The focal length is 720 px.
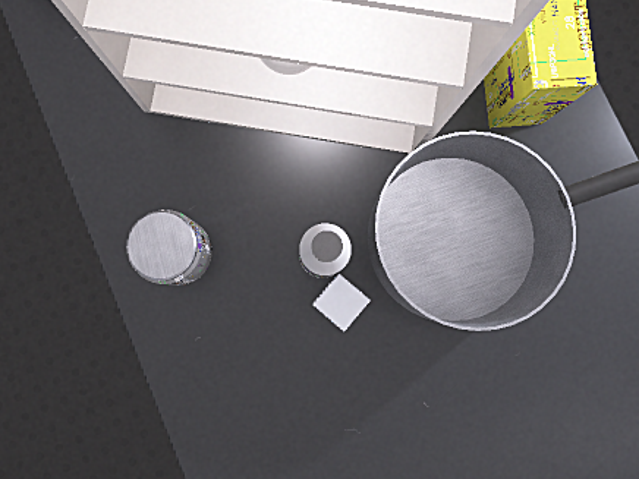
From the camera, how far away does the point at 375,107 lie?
0.703 m

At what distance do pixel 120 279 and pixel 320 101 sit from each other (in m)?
0.318

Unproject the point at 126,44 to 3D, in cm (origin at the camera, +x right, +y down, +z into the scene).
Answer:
(-19.1, -19.3, 69.2)

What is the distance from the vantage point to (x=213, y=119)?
32.79 inches

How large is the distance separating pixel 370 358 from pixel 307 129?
272mm

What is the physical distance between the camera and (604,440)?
827mm

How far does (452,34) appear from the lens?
573 mm

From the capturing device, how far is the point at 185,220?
71.9 centimetres

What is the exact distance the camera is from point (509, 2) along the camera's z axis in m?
0.437

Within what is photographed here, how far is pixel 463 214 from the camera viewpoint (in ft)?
2.749

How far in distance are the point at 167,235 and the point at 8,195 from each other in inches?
46.73

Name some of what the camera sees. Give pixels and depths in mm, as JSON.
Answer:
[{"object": "bottle", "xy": [324, 251], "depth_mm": 686}, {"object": "jar", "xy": [169, 248], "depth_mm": 715}, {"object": "box", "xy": [543, 66], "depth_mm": 693}]

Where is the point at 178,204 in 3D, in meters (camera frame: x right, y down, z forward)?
(-0.166, -0.042, 0.833)

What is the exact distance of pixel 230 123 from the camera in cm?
83.3
